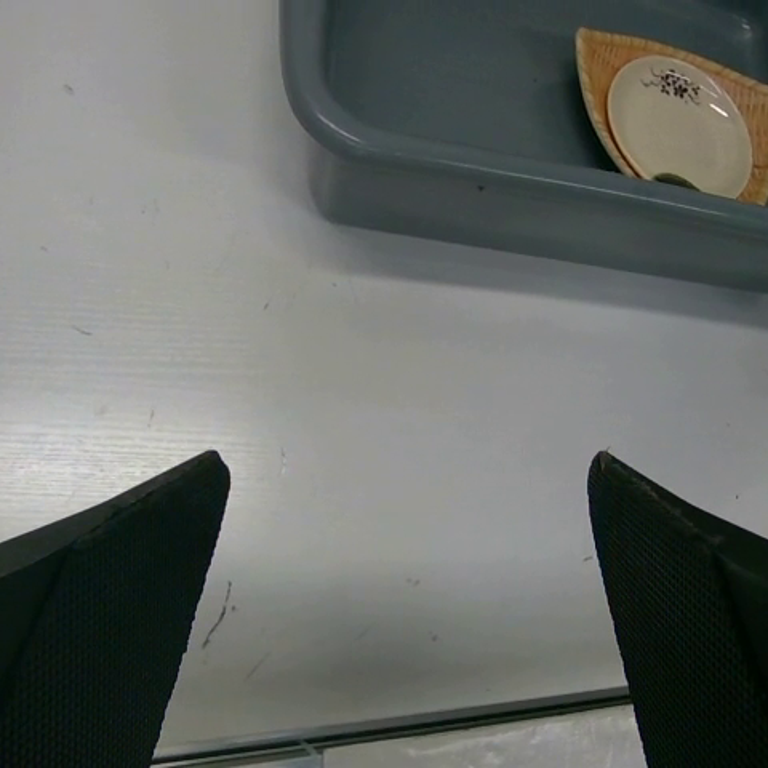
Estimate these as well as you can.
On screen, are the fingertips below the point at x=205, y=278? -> Yes.
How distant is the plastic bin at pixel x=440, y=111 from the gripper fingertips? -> 0.422 m, roughly.
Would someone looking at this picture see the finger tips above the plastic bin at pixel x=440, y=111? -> No.
